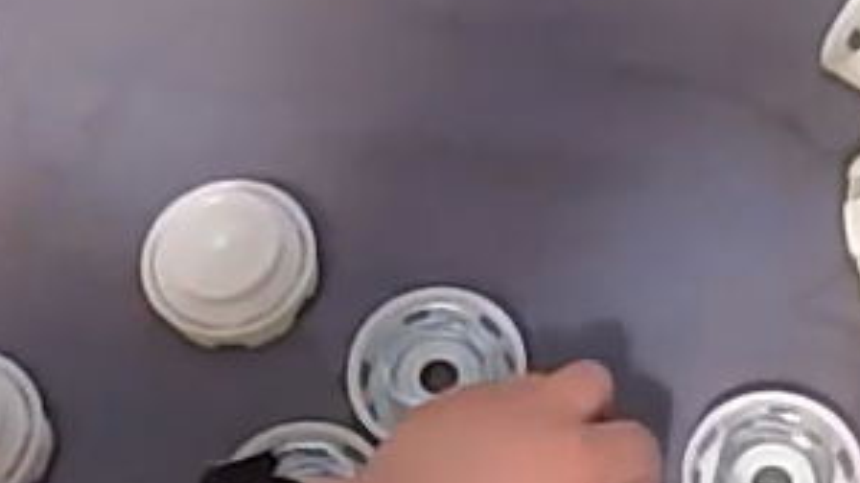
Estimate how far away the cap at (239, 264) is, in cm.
59.2
